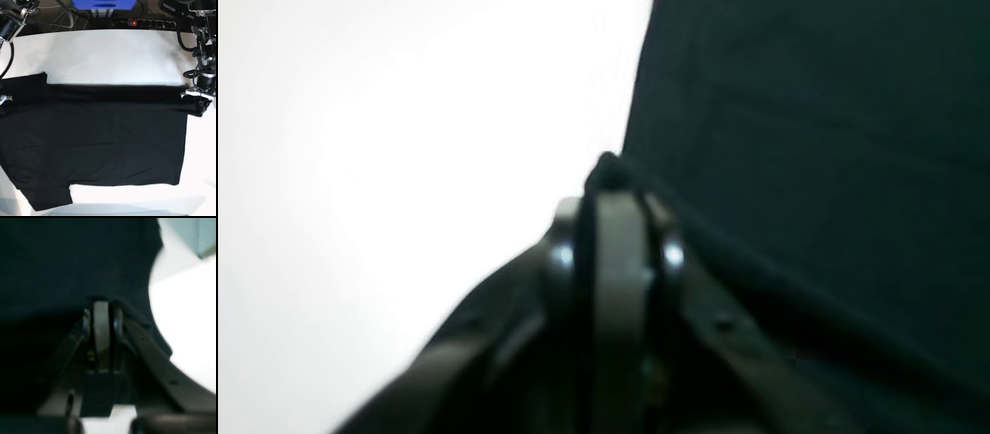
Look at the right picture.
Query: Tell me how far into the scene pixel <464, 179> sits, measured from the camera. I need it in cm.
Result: 22.9
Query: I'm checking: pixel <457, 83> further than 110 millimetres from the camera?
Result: yes
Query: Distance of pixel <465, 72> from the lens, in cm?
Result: 25.6
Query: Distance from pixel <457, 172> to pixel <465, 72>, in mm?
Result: 50
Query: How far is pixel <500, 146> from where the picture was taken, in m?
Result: 0.239
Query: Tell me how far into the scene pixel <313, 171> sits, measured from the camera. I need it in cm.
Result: 22.2
